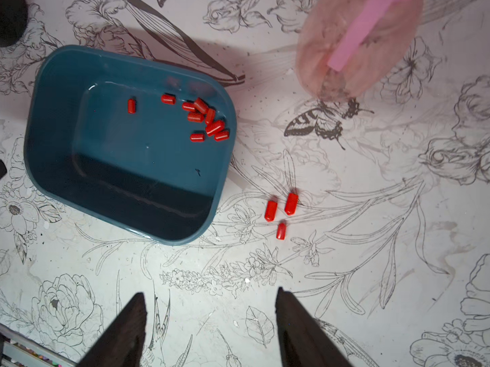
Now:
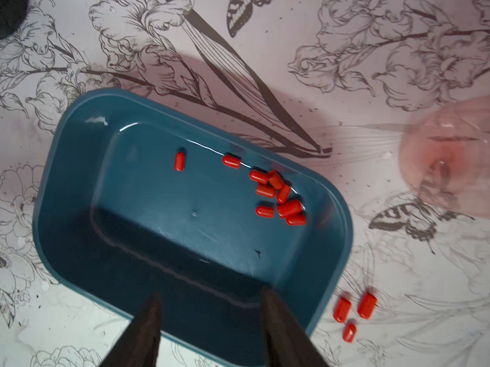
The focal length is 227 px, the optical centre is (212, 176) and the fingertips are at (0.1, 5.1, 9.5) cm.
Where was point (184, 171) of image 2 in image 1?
[136, 114]
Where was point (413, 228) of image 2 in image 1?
[322, 129]
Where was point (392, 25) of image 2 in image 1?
out of view
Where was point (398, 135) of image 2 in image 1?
[295, 53]
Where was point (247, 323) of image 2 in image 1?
[189, 226]
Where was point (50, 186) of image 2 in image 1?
[34, 129]
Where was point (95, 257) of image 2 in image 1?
[82, 193]
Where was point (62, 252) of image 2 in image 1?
[55, 188]
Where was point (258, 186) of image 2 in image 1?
[189, 114]
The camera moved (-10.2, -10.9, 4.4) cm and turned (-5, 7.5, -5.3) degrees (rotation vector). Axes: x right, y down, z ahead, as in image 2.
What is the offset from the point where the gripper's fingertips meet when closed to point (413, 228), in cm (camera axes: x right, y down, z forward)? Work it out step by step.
Same point in image 1: (322, 129)
Lens distortion: small
With the camera's turn undone = (322, 129) rotated by (5, -7.5, 5.3) degrees = (294, 120)
Parallax in x = 294 - 413 = -119 px
Pixels from centre = 294 - 212 = 82 px
Depth = (focal length * move right - pixels from centre * move ahead) / parallax = (227 * (-10.2) - 82 * 4.4) / (-119) = (-2315.4 - 360.8) / (-119) = -2676.2 / (-119) = 22.5 cm
Right of the camera: about 20.0 cm
Down from the camera: about 4.8 cm
From the fingertips = (right, down, depth) - fingertips = (20.0, 4.8, 22.5) - (0.1, 5.1, 9.5) = (19.9, -0.3, 13.0) cm
If I closed now, would that point be between the fingertips? no
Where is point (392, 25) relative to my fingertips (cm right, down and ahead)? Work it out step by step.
Same point in image 1: out of view, so can't triangulate
Depth: about 20.7 cm
Right of the camera: about 16.5 cm
Down from the camera: about -12.9 cm
From the fingertips = (right, down, depth) - fingertips = (16.5, -12.9, 20.7) - (0.1, 5.1, 9.5) = (16.4, -18.0, 11.2) cm
If I closed now, would that point be between the fingertips? no
